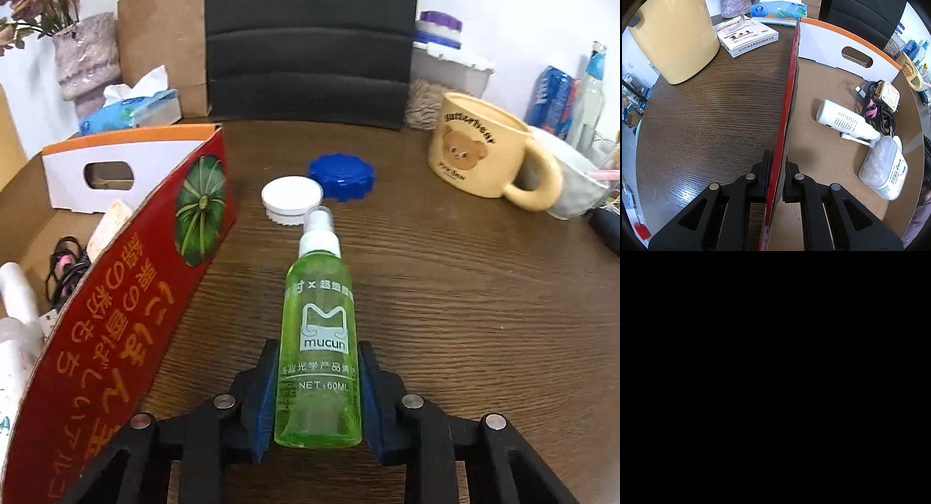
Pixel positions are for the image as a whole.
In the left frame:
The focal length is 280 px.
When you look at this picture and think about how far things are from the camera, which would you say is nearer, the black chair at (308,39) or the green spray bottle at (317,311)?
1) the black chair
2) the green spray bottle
2
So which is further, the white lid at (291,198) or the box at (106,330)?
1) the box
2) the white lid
2
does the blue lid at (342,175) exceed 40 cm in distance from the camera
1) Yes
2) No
2
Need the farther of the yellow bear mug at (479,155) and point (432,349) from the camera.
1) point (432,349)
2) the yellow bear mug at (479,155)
2
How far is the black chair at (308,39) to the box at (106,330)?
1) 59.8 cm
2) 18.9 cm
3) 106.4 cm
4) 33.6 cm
4
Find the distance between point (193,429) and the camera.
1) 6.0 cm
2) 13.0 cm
1
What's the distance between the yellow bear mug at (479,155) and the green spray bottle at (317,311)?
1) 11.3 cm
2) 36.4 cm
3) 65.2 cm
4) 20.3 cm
4
